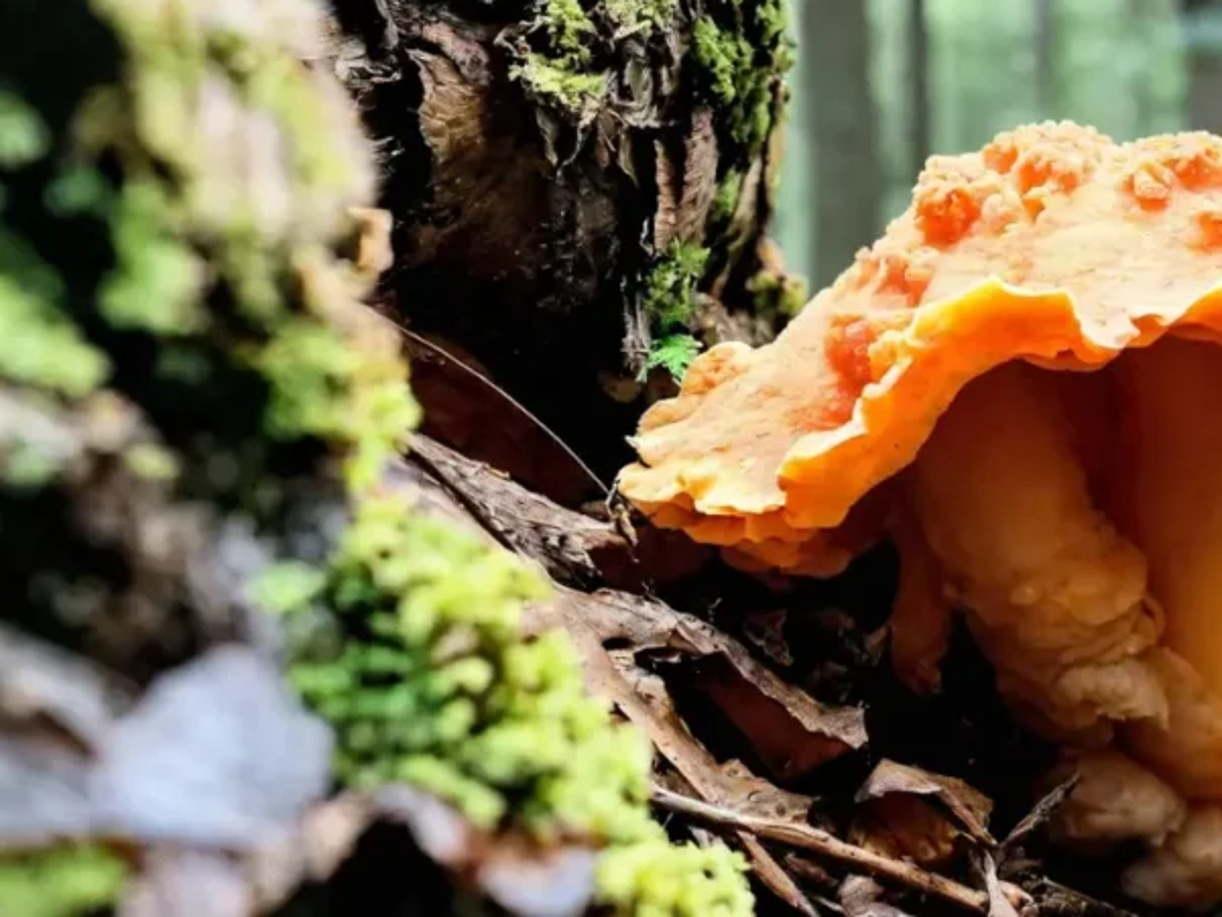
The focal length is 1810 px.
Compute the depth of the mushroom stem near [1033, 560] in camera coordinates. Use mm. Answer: Roughly 200 mm
